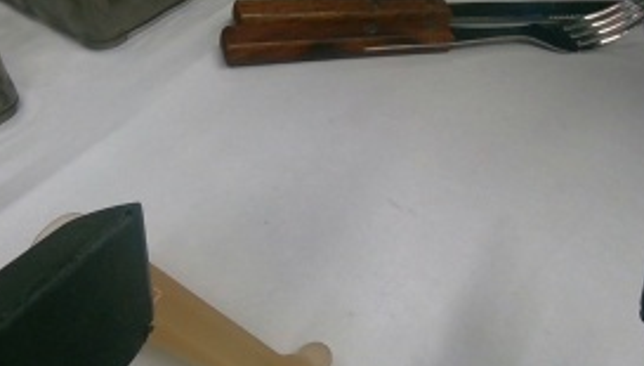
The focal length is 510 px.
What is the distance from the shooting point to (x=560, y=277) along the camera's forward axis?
15.5 centimetres

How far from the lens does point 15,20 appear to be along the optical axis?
219 mm

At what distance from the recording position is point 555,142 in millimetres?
194

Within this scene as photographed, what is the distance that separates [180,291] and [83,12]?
0.407ft

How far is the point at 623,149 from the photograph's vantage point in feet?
0.636

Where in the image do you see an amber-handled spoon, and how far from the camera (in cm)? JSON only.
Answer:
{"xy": [239, 355], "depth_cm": 12.6}

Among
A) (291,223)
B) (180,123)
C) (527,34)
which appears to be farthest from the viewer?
(527,34)

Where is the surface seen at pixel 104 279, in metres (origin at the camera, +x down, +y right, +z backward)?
(0.014, -0.032, -0.077)

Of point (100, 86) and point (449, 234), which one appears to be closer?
point (449, 234)

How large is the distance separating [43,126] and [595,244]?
19.2 centimetres

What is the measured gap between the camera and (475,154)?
18.7 cm

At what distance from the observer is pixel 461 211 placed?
170 millimetres

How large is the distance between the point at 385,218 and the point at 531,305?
5.2 centimetres

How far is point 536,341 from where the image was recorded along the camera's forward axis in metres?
0.141

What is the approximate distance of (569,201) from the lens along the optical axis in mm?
175

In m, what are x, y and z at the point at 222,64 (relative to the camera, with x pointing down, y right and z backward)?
(-0.048, -0.040, -0.210)

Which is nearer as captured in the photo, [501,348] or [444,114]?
[501,348]

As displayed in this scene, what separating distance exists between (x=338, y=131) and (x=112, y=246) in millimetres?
121
